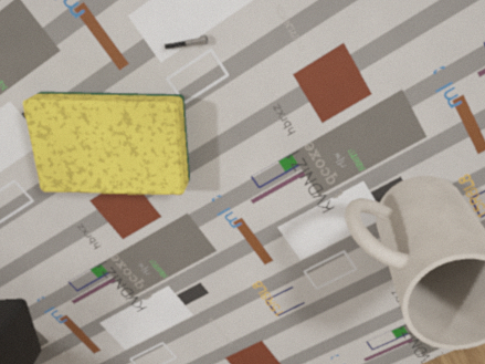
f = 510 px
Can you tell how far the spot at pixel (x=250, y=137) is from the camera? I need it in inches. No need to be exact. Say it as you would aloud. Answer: Fifteen inches.
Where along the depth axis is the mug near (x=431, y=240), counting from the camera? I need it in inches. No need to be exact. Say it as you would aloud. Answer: Eleven inches.
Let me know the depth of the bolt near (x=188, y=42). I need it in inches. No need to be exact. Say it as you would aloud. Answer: Thirteen inches.
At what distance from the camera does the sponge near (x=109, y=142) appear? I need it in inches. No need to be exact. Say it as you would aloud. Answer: Fourteen inches.
